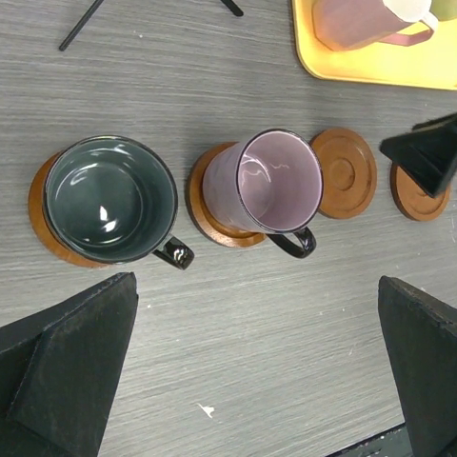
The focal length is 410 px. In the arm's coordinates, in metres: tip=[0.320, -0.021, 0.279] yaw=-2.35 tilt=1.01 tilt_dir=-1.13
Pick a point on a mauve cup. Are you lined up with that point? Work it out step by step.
Mauve cup: at (264, 173)
Where the gripper would land, going straight down: (123, 263)
Gap right in the picture ≈ 0.138 m
Gap up in the picture ≈ 0.092 m
Picture right, in the arm's axes = (cos(yaw), sin(yaw)) = (cos(-2.35), sin(-2.35)) = (-0.703, -0.711)
Picture up, in the arm's axes = (-sin(yaw), cos(yaw)) = (0.711, -0.703)
Move = gap right · picture right + gap up · picture up = 0.138 · (-0.703, -0.711) + 0.092 · (0.711, -0.703) = (-0.032, -0.163) m
New position = tip + move = (0.320, -0.021) + (-0.032, -0.163) = (0.288, -0.184) m
Length of the move = √((-0.032)² + (-0.163)²) = 0.166 m
Lined up (within 0.02 m)? 0.166 ≥ 0.02, so no
